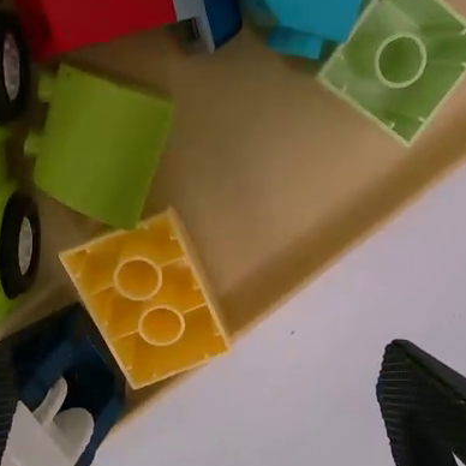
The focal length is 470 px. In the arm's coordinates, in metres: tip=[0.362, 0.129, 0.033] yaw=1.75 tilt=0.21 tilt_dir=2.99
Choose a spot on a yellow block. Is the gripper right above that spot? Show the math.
Yellow block: at (139, 280)
Where the gripper would land: (189, 288)
Gap right in the picture ≈ -0.014 m
Gap up in the picture ≈ 0.002 m
Picture right, in the arm's axes = (cos(yaw), sin(yaw)) = (cos(1.75), sin(1.75)) = (-0.178, 0.984)
Picture up, in the arm's axes = (-sin(yaw), cos(yaw)) = (-0.984, -0.178)
Move = gap right × picture right + gap up × picture up = -0.014 × (-0.178, 0.984) + 0.002 × (-0.984, -0.178) = (0.001, -0.014) m
Target = tip + move = (0.362, 0.129) + (0.001, -0.014) = (0.363, 0.115) m
Length of the move = √(0.001² + (-0.014)²) = 0.014 m
Lined up (within 0.02 m)? 0.014 < 0.02, so yes
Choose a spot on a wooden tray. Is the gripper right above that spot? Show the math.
Wooden tray: at (278, 177)
Where the gripper would land: (189, 288)
Gap right in the picture ≈ 0.029 m
Gap up in the picture ≈ 0.027 m
Picture right, in the arm's axes = (cos(yaw), sin(yaw)) = (cos(1.75), sin(1.75)) = (-0.178, 0.984)
Picture up, in the arm's axes = (-sin(yaw), cos(yaw)) = (-0.984, -0.178)
Move = gap right × picture right + gap up × picture up = 0.029 × (-0.178, 0.984) + 0.027 × (-0.984, -0.178) = (-0.032, 0.024) m
Target = tip + move = (0.362, 0.129) + (-0.032, 0.024) = (0.330, 0.153) m
Length of the move = √((-0.032)² + 0.024²) = 0.040 m
Lined up (within 0.02 m)? 0.040 ≥ 0.02, so no
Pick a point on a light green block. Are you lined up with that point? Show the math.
Light green block: at (411, 48)
Where the gripper would land: (189, 288)
Gap right in the picture ≈ 0.056 m
Gap up in the picture ≈ 0.064 m
Picture right, in the arm's axes = (cos(yaw), sin(yaw)) = (cos(1.75), sin(1.75)) = (-0.178, 0.984)
Picture up, in the arm's axes = (-sin(yaw), cos(yaw)) = (-0.984, -0.178)
Move = gap right × picture right + gap up × picture up = 0.056 × (-0.178, 0.984) + 0.064 × (-0.984, -0.178) = (-0.073, 0.044) m
Target = tip + move = (0.362, 0.129) + (-0.073, 0.044) = (0.289, 0.173) m
Length of the move = √((-0.073)² + 0.044²) = 0.085 m
Lined up (within 0.02 m)? 0.085 ≥ 0.02, so no
